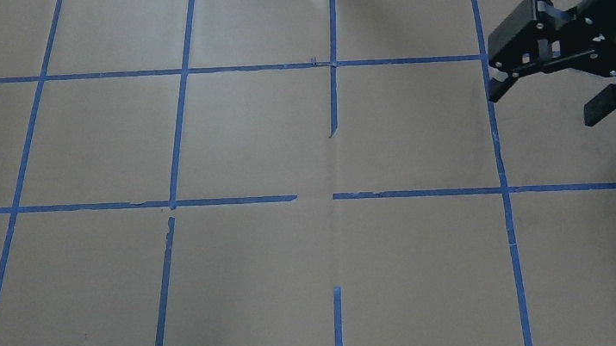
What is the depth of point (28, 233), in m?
0.885
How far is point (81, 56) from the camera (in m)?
1.022
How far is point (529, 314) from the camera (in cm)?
79.8
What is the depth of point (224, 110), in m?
0.955
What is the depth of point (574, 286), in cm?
80.9
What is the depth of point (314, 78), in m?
0.976
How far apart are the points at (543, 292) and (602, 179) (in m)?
0.198
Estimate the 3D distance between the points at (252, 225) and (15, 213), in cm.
36.0
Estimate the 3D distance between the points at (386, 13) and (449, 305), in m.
0.513
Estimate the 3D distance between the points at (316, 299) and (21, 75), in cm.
63.3
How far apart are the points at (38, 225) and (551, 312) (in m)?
0.741
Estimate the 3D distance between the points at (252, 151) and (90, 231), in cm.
26.3
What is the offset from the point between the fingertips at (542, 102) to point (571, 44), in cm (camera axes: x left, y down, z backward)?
1.1, -2.7, 8.8
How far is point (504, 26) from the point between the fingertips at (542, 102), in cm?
11.0
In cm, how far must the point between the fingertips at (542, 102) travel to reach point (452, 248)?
34.8
